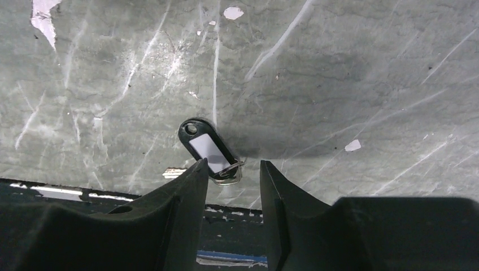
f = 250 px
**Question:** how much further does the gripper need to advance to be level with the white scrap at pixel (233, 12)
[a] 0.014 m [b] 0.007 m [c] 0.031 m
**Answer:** c

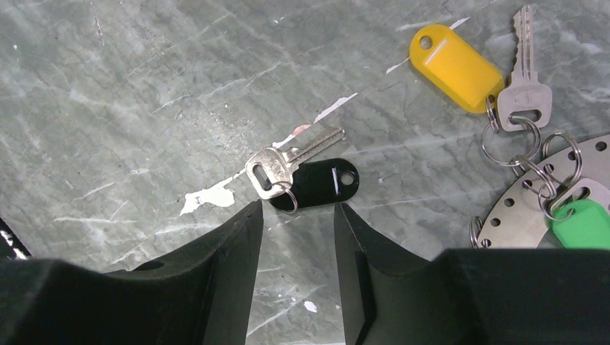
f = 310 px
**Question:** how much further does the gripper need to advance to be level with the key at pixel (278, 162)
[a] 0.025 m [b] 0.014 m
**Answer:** a

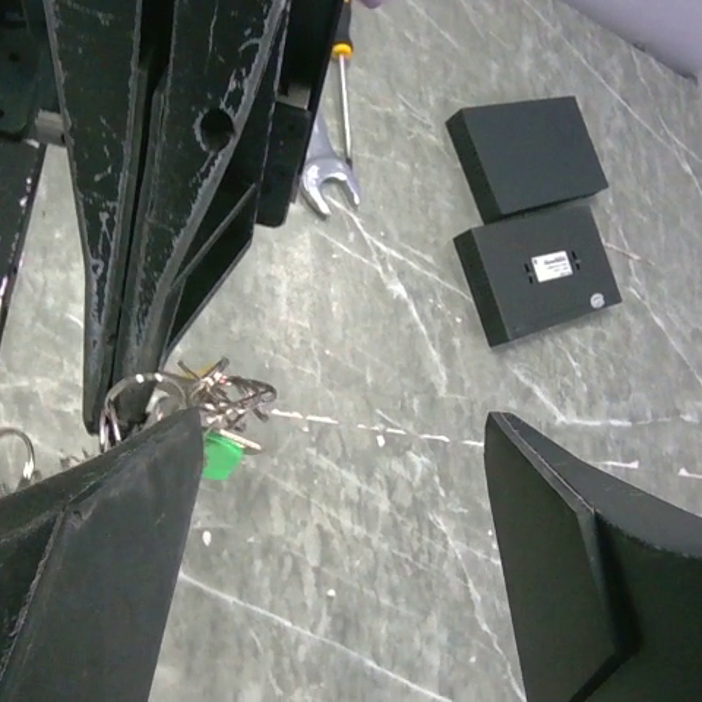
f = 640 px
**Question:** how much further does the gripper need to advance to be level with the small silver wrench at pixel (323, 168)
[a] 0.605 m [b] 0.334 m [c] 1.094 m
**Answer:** b

